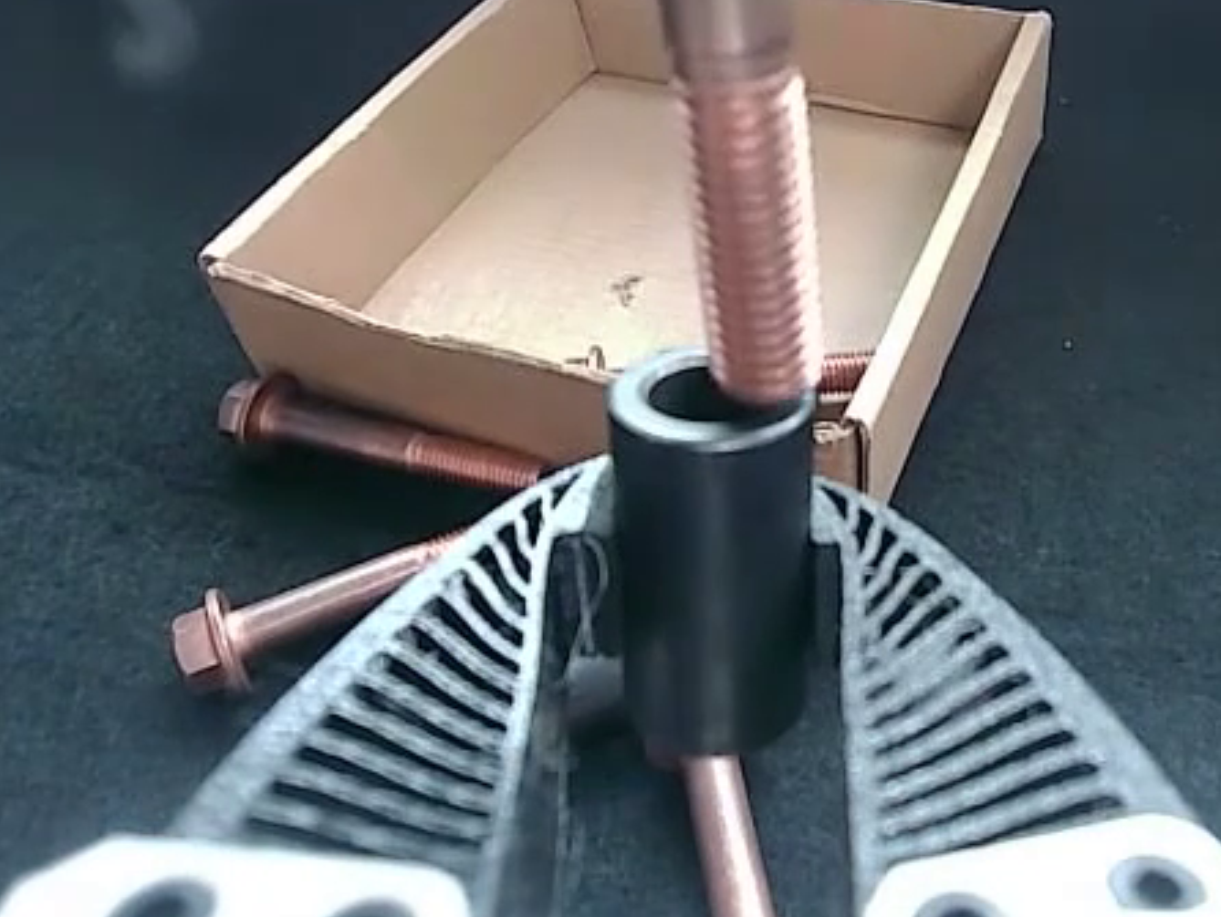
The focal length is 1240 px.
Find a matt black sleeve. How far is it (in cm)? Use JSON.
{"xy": [707, 532], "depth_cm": 11.5}
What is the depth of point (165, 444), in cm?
32.6
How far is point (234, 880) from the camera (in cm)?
7.5
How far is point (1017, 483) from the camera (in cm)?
28.6
